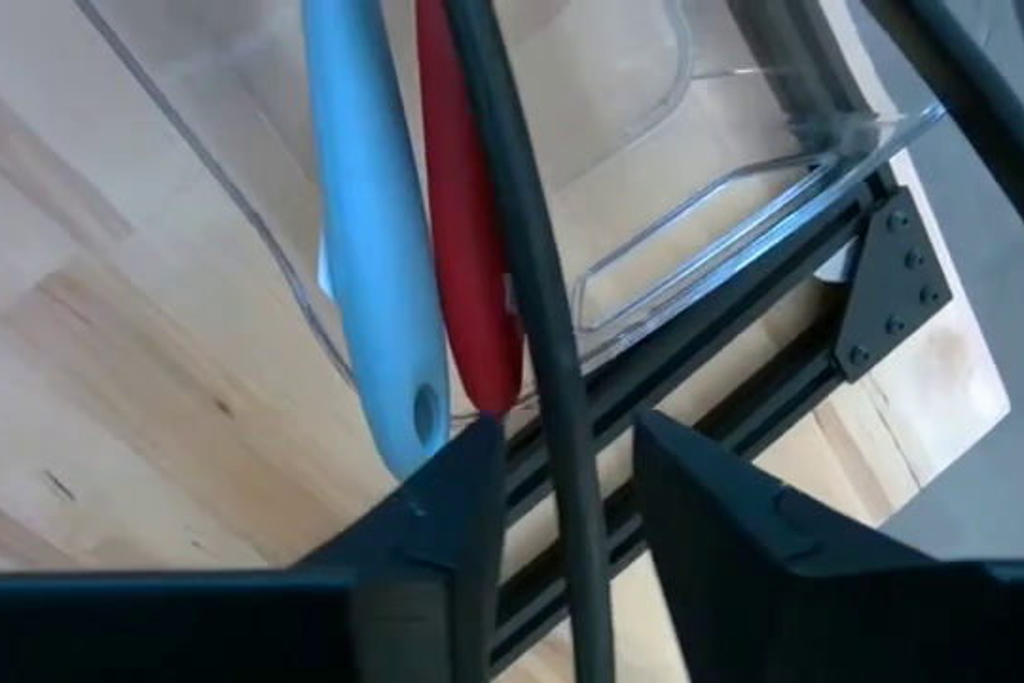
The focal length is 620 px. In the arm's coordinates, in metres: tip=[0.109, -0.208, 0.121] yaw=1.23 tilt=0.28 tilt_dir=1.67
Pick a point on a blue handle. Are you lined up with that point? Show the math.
Blue handle: at (370, 247)
Where the gripper would land: (582, 440)
Error right in the image: about -0.035 m
Error up in the image: about 0.032 m
Image right, in the arm's axes = (cos(yaw), sin(yaw)) = (cos(1.23), sin(1.23)) = (0.334, 0.942)
Image up, in the arm's axes = (-sin(yaw), cos(yaw)) = (-0.942, 0.334)
Move = error right * image right + error up * image up = -0.035 * (0.334, 0.942) + 0.032 * (-0.942, 0.334) = (-0.042, -0.022) m
Goal = tip + move = (0.109, -0.208) + (-0.042, -0.022) = (0.067, -0.230) m
Distance to move = sqrt((-0.042)^2 + (-0.022)^2) = 0.047 m
Lined up (within 0.02 m)? 0.047 >= 0.02, so no
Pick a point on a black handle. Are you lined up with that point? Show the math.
Black handle: at (564, 380)
Where the gripper would land: (582, 440)
Error right in the image: about -0.007 m
Error up in the image: about 0.014 m
Image right, in the arm's axes = (cos(yaw), sin(yaw)) = (cos(1.23), sin(1.23)) = (0.334, 0.942)
Image up, in the arm's axes = (-sin(yaw), cos(yaw)) = (-0.942, 0.334)
Move = error right * image right + error up * image up = -0.007 * (0.334, 0.942) + 0.014 * (-0.942, 0.334) = (-0.016, -0.002) m
Goal = tip + move = (0.109, -0.208) + (-0.016, -0.002) = (0.093, -0.210) m
Distance to move = sqrt((-0.016)^2 + (-0.002)^2) = 0.016 m
Lined up (within 0.02 m)? 0.016 < 0.02, so yes
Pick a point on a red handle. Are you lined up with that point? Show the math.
Red handle: at (465, 247)
Where the gripper would land: (582, 440)
Error right in the image: about -0.017 m
Error up in the image: about 0.032 m
Image right, in the arm's axes = (cos(yaw), sin(yaw)) = (cos(1.23), sin(1.23)) = (0.334, 0.942)
Image up, in the arm's axes = (-sin(yaw), cos(yaw)) = (-0.942, 0.334)
Move = error right * image right + error up * image up = -0.017 * (0.334, 0.942) + 0.032 * (-0.942, 0.334) = (-0.036, -0.005) m
Goal = tip + move = (0.109, -0.208) + (-0.036, -0.005) = (0.073, -0.213) m
Distance to move = sqrt((-0.036)^2 + (-0.005)^2) = 0.036 m
Lined up (within 0.02 m)? 0.036 >= 0.02, so no
